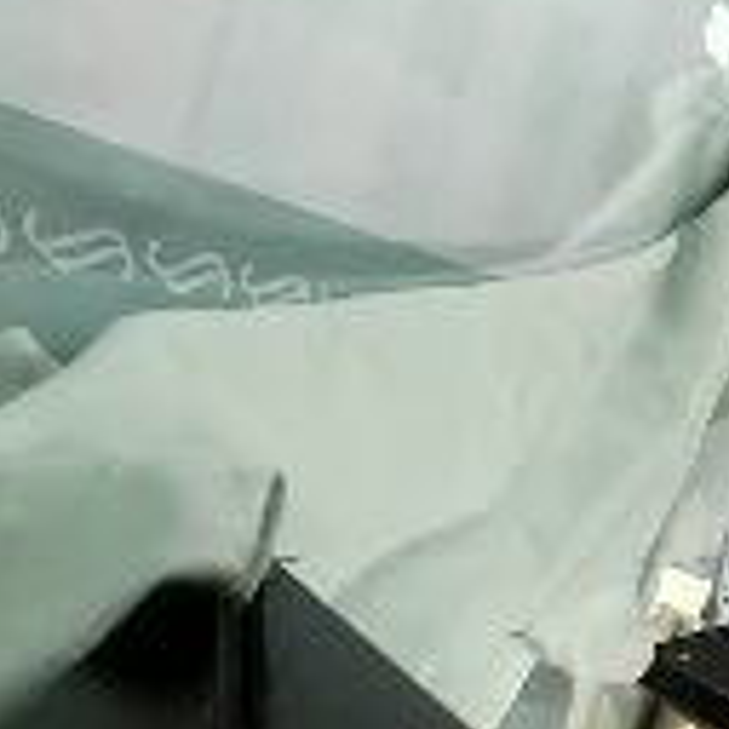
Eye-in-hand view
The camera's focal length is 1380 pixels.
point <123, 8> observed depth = 23.5 centimeters
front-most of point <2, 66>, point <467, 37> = point <2, 66>
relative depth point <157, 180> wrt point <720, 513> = -50.0 centimeters
